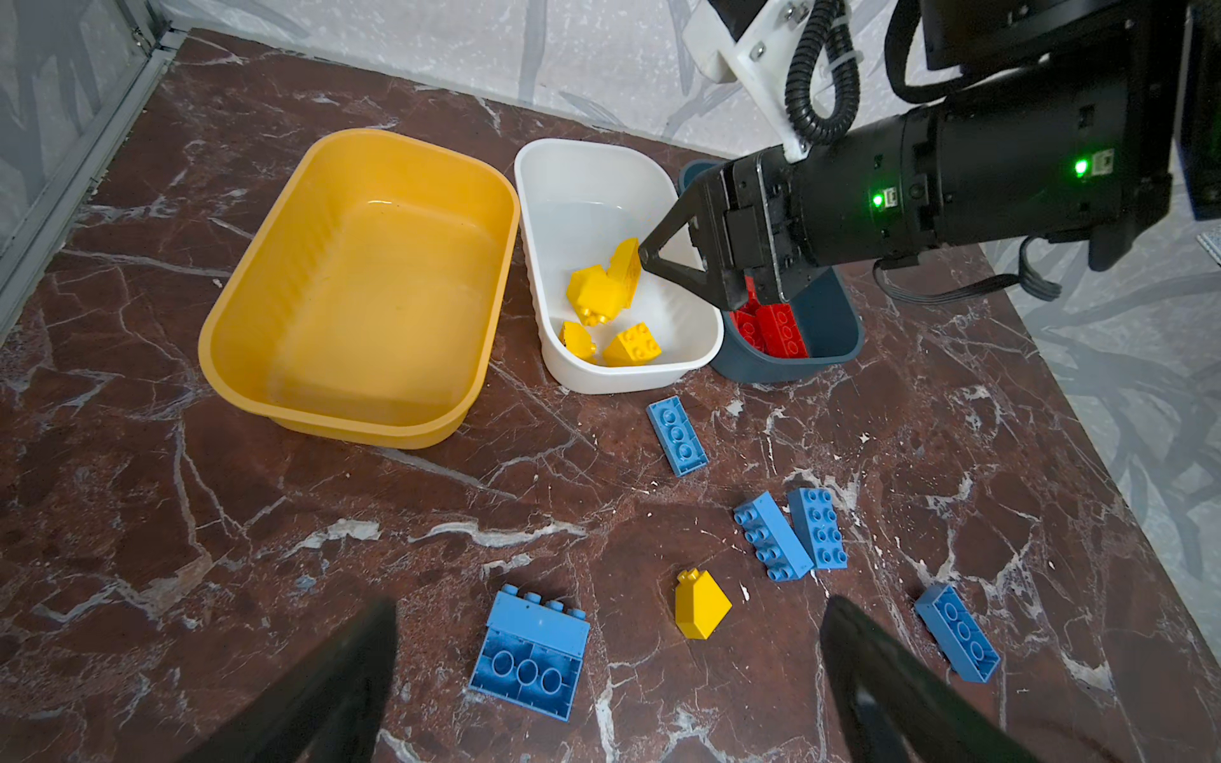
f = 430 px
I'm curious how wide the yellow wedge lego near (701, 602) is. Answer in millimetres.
40 mm
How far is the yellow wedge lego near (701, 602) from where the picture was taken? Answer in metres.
0.306 m
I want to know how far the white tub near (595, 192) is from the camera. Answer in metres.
0.473 m
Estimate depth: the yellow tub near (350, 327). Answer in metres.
0.344 m
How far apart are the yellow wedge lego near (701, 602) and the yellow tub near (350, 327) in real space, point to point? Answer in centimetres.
33.5 cm
